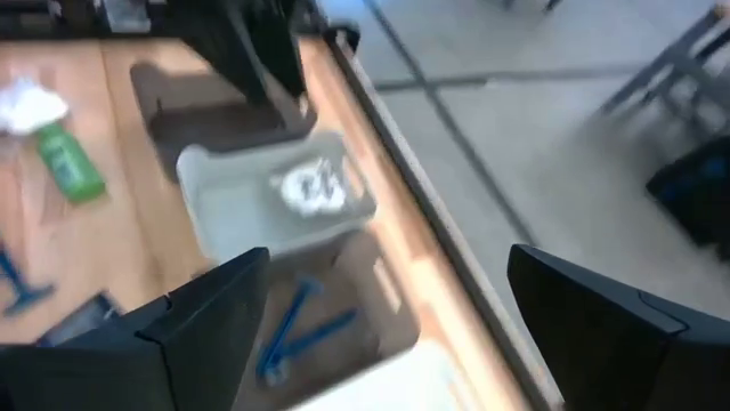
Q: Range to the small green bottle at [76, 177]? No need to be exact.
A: 39 centimeters.
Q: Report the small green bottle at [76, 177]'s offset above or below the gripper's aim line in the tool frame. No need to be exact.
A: 6 centimeters down.
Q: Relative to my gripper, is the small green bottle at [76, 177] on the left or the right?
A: Left.
